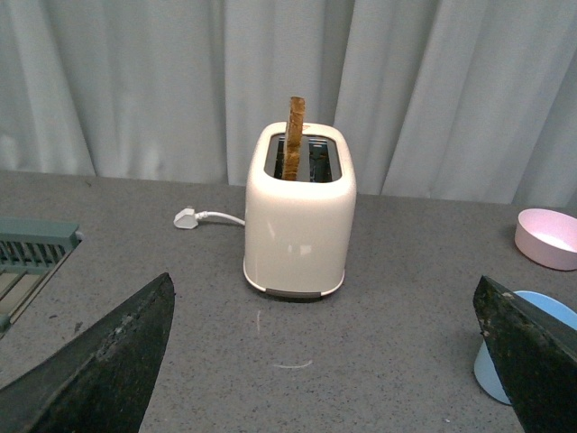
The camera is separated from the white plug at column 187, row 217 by 0.583 m.
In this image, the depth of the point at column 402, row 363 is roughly 0.400 m.
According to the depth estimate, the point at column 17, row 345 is 0.391 m from the camera.
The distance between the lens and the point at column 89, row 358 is 0.066 m.
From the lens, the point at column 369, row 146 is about 0.663 m away.
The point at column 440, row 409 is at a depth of 0.359 m.
